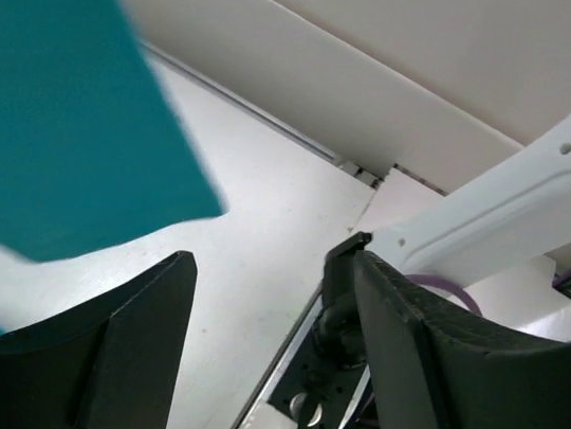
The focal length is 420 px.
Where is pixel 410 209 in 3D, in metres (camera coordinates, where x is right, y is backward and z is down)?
(0.178, -0.587, -0.008)

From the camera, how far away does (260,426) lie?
1.237 ft

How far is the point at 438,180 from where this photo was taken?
2.002 feet

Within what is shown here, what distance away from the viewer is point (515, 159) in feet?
0.817

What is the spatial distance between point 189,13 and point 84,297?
0.464m

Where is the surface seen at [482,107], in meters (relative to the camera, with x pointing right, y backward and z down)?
(0.249, -0.517, -0.135)

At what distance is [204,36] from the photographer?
0.658m

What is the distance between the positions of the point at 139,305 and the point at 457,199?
0.772 ft

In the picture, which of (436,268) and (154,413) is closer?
(154,413)

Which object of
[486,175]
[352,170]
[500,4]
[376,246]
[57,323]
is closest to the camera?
[57,323]

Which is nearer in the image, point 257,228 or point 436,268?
point 436,268

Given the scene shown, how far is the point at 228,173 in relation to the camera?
55.3 cm

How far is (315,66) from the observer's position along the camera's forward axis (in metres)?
0.593

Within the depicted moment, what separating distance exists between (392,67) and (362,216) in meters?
0.201

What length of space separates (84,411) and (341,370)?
0.383m

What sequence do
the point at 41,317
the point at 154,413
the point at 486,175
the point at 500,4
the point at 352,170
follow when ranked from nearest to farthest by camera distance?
the point at 154,413, the point at 486,175, the point at 41,317, the point at 500,4, the point at 352,170

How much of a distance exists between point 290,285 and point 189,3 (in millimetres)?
462

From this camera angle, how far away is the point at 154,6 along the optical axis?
0.673 metres

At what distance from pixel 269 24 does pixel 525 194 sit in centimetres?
46.8

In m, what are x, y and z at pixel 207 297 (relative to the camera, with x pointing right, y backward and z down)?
(-0.083, -0.442, 0.088)

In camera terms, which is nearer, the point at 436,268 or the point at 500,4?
the point at 436,268

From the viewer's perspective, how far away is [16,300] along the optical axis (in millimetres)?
392

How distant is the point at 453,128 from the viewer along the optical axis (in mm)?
550
